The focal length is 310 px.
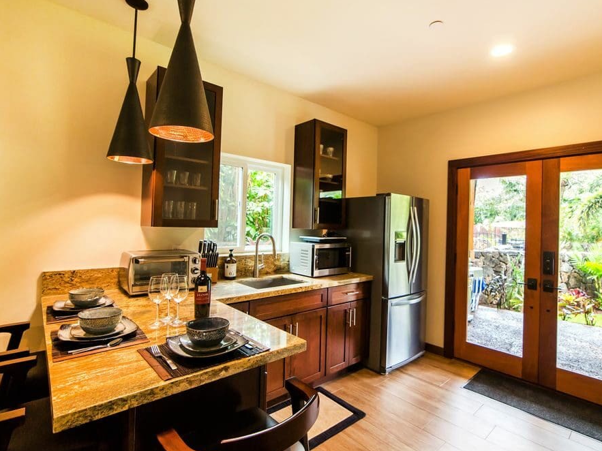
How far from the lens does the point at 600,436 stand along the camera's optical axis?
2156 mm

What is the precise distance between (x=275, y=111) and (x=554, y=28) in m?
2.23

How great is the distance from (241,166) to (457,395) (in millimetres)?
2787

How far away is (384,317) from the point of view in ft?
9.92

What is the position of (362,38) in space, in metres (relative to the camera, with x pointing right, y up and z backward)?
(0.44, 1.35, -2.28)

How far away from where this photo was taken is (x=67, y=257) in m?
2.08

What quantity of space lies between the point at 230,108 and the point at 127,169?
3.49 ft

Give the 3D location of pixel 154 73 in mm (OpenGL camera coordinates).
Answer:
(-1002, 1036, -2165)

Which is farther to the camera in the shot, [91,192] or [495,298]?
[495,298]

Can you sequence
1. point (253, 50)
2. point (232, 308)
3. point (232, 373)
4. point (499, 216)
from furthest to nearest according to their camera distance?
point (499, 216)
point (253, 50)
point (232, 308)
point (232, 373)

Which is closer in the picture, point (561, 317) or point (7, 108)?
point (7, 108)

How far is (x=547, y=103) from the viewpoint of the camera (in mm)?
2860

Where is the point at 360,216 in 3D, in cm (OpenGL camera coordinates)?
(62, 9, -327)

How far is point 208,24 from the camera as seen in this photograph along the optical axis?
217 cm

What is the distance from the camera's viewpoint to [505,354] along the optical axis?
9.99 ft

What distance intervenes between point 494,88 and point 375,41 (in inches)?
57.3

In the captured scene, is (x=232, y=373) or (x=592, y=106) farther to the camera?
(x=592, y=106)

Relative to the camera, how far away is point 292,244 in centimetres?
321

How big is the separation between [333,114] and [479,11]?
6.30 feet

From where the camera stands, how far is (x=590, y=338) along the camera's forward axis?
2.60 m

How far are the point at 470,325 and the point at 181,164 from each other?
3.21 metres

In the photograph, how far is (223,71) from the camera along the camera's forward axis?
9.19 ft

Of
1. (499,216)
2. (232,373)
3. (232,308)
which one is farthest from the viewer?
(499,216)
